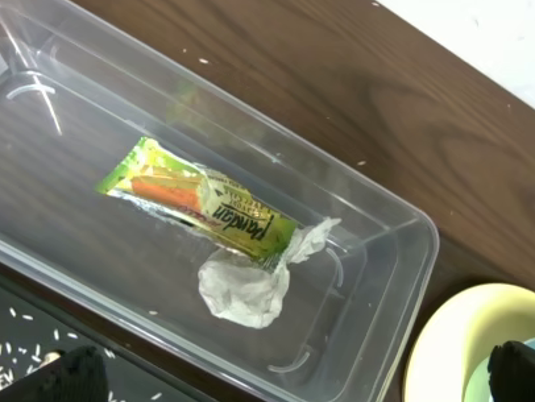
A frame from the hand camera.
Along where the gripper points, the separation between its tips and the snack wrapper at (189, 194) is 206 mm.
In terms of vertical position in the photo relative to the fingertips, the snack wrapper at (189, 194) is further up.
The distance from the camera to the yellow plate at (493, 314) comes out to 354 mm.
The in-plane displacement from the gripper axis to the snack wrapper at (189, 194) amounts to 74 mm left and 47 mm down.
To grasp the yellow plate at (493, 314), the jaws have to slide right.
